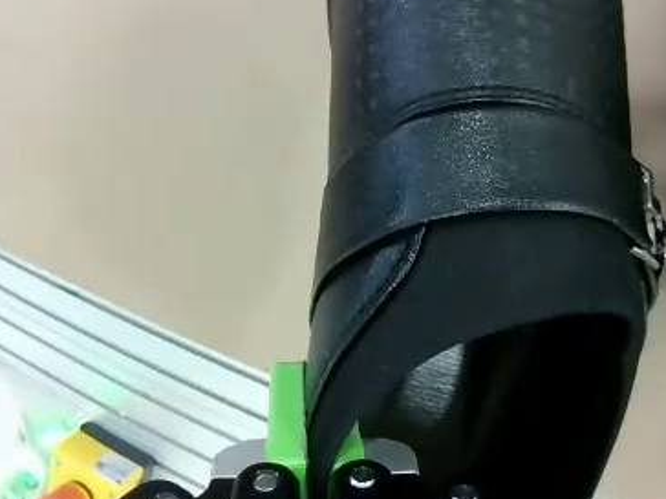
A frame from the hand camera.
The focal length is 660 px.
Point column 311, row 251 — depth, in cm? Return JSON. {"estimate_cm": 33.5}
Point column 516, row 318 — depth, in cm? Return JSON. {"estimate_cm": 10.4}
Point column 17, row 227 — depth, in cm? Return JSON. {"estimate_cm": 39.0}
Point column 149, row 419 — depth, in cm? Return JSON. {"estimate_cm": 55.5}
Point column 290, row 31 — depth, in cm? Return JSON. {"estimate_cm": 31.8}
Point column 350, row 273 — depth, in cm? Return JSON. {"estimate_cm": 11.8}
